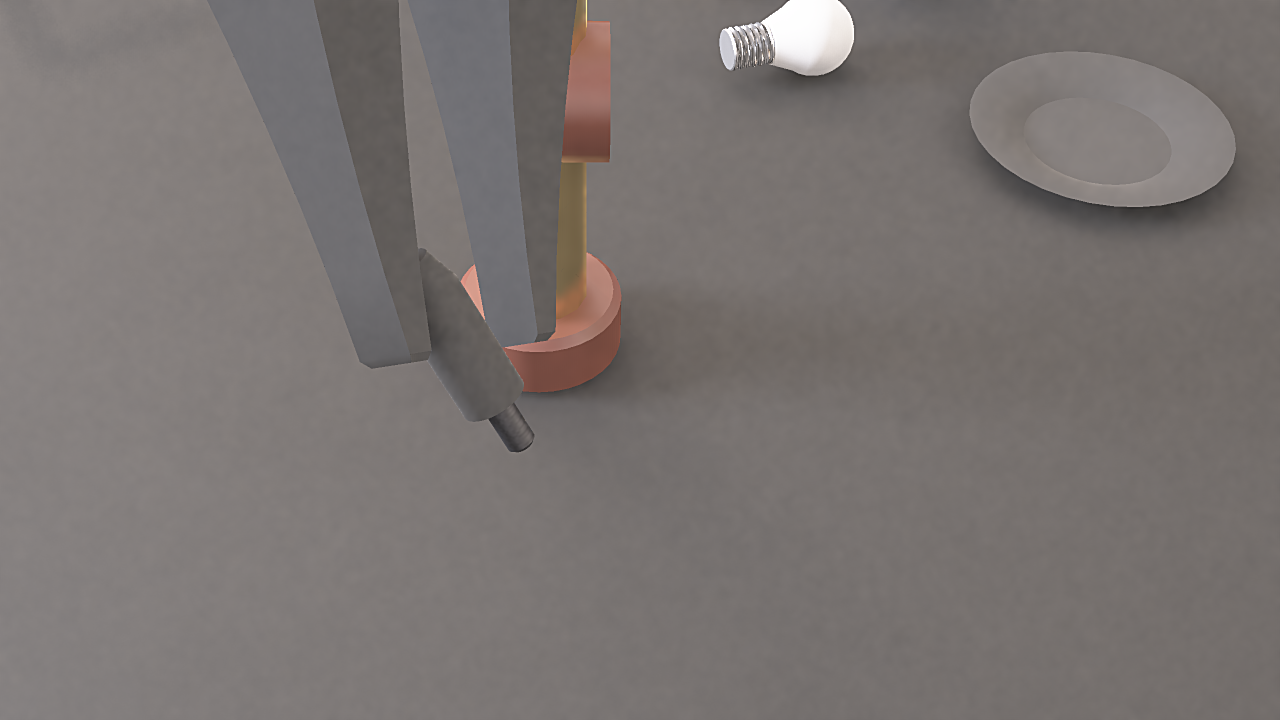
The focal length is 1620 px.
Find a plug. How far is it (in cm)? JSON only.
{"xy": [471, 356], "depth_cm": 27.8}
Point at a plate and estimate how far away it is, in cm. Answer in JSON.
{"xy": [1102, 129], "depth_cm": 95.5}
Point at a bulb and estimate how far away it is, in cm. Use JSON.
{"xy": [793, 39], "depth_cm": 96.2}
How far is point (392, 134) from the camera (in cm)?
26.5
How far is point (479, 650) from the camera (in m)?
0.683
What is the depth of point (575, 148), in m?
0.701
